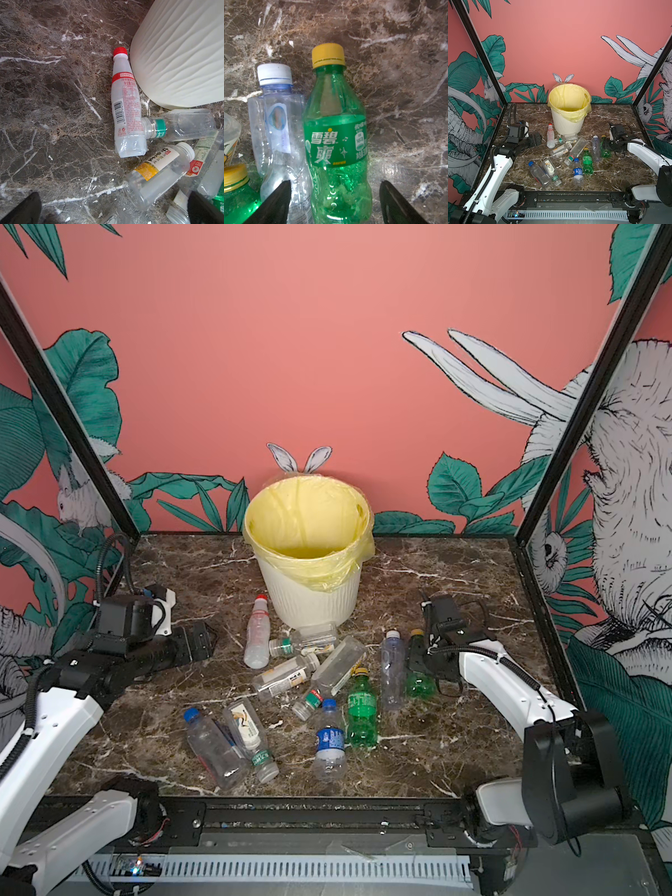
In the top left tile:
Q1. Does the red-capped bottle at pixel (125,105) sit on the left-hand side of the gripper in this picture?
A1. no

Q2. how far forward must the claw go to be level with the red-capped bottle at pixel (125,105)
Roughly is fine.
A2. around 17 cm

